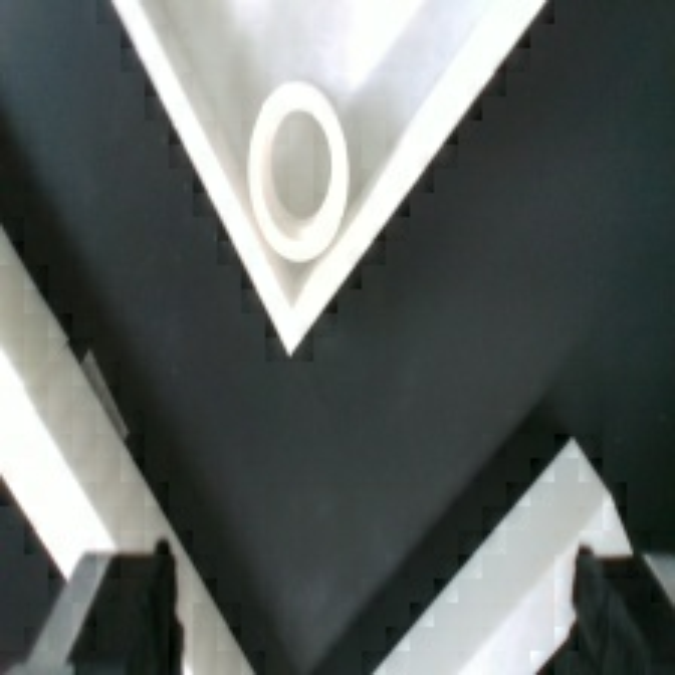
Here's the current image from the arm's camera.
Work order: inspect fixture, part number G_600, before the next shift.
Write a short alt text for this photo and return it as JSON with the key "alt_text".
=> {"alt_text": "White ring in the pointed corner of a white tray on a dark surface, with white bars below and dark gripper fingers at the bottom edge"}
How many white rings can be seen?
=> Just one
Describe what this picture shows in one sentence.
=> A dark surface is seen from a gripper's camera, with a white ring resting in the corner of a white, tray-like holder at the top and white bar-like pieces at the lower left and lower right.
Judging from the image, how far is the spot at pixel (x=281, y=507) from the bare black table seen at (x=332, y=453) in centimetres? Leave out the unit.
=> 2.6
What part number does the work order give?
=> The work order gives part number G_600.
